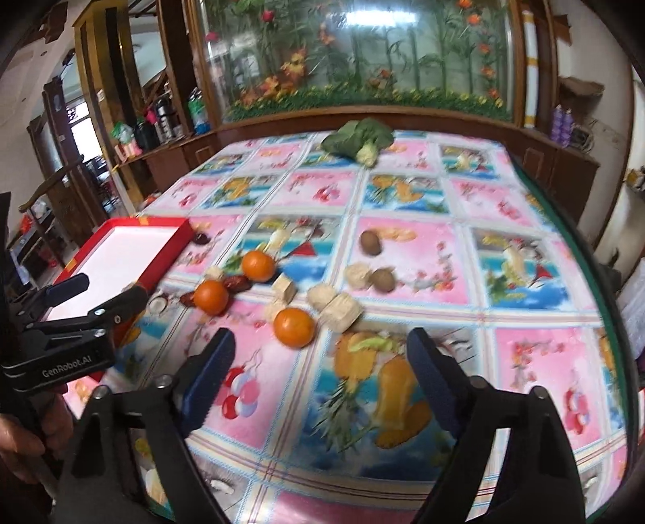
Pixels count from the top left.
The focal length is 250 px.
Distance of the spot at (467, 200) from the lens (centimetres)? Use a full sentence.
In camera coordinates, the spot at (467, 200) has a depth of 31.9 cm.

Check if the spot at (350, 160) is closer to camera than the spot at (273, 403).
No

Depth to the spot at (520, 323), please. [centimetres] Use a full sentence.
The spot at (520, 323) lies at roughly 16.9 cm from the camera.

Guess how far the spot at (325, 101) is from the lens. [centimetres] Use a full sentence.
The spot at (325, 101) lies at roughly 113.9 cm from the camera.

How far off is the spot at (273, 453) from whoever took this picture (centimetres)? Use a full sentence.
The z-distance from the camera to the spot at (273, 453) is 13.0 cm.

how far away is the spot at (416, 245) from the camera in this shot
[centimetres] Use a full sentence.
The picture puts the spot at (416, 245) at a depth of 26.1 cm.

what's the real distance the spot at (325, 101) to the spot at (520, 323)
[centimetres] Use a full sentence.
The Euclidean distance from the spot at (325, 101) to the spot at (520, 323) measures 136.5 cm.

